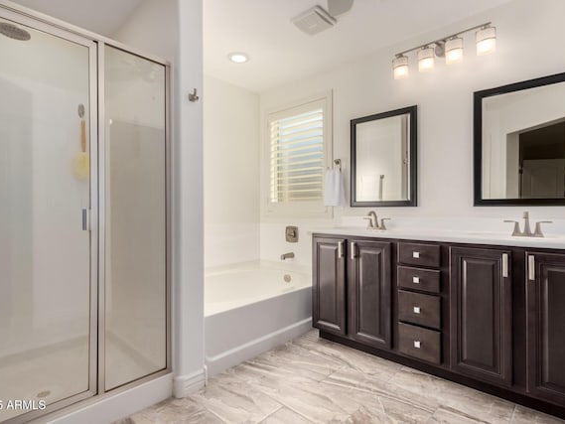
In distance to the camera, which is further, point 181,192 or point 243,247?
point 243,247

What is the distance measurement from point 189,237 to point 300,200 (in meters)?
1.69

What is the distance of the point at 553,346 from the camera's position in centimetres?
156

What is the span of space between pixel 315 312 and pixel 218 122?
2.12m

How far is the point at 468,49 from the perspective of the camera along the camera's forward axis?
228 cm

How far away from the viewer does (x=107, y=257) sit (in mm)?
1739

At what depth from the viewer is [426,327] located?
2.02 meters

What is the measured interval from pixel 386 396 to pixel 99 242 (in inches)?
70.6

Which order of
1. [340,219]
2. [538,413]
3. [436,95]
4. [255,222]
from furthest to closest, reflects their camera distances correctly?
1. [255,222]
2. [340,219]
3. [436,95]
4. [538,413]

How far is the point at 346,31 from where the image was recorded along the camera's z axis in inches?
97.1

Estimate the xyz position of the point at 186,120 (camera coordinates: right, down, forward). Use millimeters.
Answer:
(-559, -532, 1896)

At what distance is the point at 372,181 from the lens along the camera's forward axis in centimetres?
280

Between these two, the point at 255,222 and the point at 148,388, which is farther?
the point at 255,222

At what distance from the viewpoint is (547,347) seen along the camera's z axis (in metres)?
1.58

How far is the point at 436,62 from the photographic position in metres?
2.44

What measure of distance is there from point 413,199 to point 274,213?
5.18 ft

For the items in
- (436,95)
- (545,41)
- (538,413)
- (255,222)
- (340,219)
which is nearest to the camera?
(538,413)

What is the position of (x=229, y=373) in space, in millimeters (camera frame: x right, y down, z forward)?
(-343, 1062, 2122)

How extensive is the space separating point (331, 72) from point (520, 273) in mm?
2348

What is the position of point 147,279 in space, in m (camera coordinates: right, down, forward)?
(-0.77, 0.39, 1.88)

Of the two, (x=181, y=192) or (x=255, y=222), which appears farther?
(x=255, y=222)

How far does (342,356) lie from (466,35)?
2501 mm

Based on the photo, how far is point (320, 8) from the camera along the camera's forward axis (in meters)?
2.17
